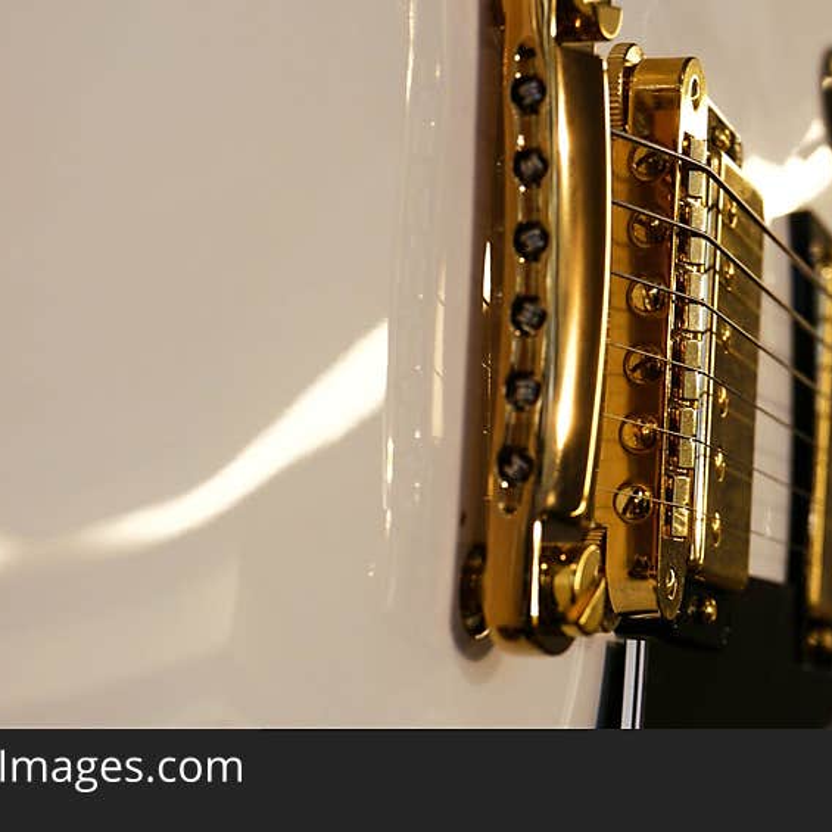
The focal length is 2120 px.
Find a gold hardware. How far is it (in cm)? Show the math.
Pixel: (679, 336)
Edges: (675, 58), (679, 610)
Apparent size = √((679 − 675)² + (610 − 58)²) = 552 px
Real size ≈ 7.9 cm
Distance from the camera = focal length × real size ÷ apparent size = 2120 × 7.9 ÷ 552 = 30.3 cm
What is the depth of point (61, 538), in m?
0.237
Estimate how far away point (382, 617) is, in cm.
26.9
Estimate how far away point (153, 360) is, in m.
0.245
